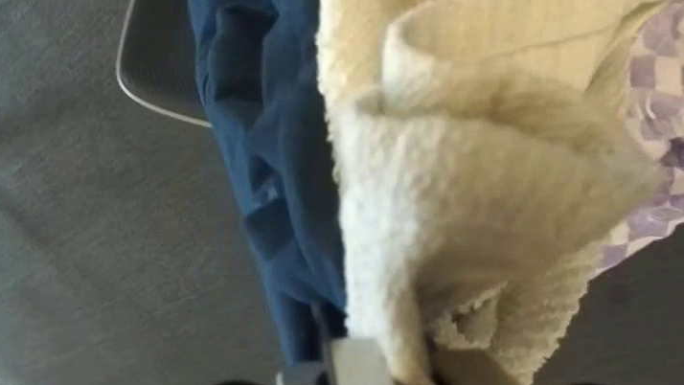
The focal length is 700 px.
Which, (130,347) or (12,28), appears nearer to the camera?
(12,28)

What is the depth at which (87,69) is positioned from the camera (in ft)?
6.06

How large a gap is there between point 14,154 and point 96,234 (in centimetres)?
34.7

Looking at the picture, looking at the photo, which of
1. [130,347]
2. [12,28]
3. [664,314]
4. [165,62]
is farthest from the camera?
[130,347]

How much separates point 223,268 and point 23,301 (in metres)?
0.88

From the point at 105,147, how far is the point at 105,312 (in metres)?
0.62

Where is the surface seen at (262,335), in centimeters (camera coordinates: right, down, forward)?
(-23.6, 42.8, 206.3)

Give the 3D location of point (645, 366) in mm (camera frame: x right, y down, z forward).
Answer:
(682, 400, 1684)

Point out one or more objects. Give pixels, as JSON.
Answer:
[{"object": "cream cloth", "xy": [470, 165]}]

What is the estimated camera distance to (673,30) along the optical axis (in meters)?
0.32

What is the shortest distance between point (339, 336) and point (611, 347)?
168.5 cm

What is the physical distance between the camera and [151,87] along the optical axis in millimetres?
442

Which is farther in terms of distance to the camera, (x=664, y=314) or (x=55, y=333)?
(x=55, y=333)

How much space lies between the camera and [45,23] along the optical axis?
182.6cm

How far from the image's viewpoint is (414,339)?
0.409 ft

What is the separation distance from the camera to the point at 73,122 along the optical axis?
1.94 metres

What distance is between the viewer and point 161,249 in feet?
6.70

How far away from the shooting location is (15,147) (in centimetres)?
205.1
